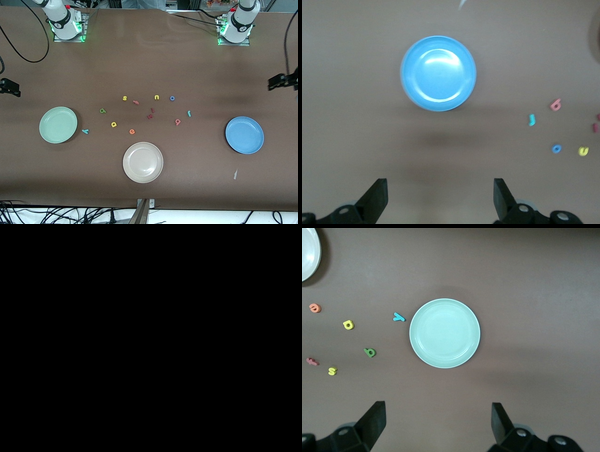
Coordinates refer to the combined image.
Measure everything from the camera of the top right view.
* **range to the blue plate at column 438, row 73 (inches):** 19.6
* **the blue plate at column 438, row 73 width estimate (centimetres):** 20.4
